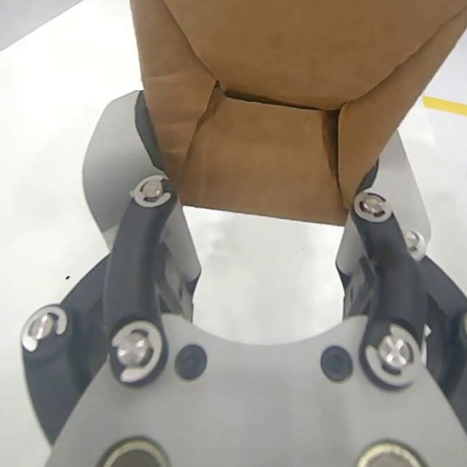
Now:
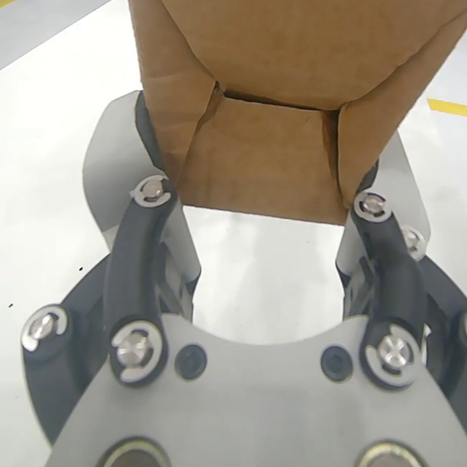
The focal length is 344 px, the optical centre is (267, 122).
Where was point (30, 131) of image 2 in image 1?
[14, 128]
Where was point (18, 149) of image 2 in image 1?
[1, 148]
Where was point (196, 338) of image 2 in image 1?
on the gripper
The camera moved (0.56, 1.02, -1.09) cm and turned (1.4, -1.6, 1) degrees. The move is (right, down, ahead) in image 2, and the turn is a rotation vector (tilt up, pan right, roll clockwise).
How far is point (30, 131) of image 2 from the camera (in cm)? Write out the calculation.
Same point in image 1: (14, 128)
Lens distortion: too large to triangulate
Depth by eye ≈ 36.5 cm
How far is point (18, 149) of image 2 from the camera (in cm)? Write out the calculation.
Same point in image 1: (1, 148)
Lens distortion: too large to triangulate
Depth by eye ≈ 34.2 cm
